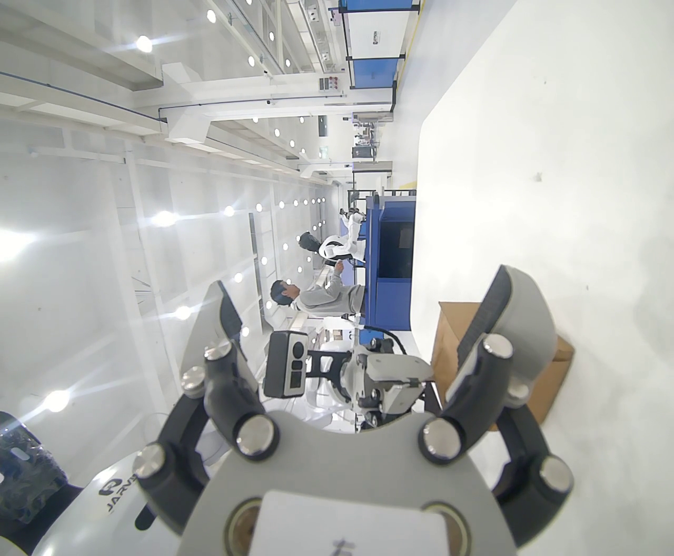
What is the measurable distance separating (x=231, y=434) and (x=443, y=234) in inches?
19.43

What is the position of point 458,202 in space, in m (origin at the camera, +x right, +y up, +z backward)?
(0.193, 0.104, -0.417)

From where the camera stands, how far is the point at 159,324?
3918mm

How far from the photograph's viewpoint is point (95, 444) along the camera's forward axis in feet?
9.71

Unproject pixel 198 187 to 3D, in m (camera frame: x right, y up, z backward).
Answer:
(-2.706, 1.463, -4.632)

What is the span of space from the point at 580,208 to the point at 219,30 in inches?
259.56

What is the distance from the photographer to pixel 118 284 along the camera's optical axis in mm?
3429

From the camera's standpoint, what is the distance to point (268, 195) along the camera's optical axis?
639.8cm

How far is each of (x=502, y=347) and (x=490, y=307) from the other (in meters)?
0.01

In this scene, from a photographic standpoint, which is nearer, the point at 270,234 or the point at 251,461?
the point at 251,461

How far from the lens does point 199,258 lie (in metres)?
4.62

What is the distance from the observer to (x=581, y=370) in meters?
0.18

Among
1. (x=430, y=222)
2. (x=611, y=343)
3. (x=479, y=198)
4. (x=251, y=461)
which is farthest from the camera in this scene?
(x=430, y=222)

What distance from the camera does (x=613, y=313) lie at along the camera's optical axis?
0.15 metres

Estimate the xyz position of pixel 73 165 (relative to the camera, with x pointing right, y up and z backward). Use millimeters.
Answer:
(-3551, 1307, -2982)

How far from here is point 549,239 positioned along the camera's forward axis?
0.21m

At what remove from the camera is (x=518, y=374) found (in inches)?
3.05

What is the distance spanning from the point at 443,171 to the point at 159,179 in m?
4.92

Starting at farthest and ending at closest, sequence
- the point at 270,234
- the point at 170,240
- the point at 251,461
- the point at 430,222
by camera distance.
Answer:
1. the point at 270,234
2. the point at 170,240
3. the point at 430,222
4. the point at 251,461

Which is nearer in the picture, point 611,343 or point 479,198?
point 611,343

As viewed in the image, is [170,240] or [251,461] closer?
[251,461]

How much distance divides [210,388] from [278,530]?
0.04 metres

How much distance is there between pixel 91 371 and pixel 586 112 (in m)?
4.81
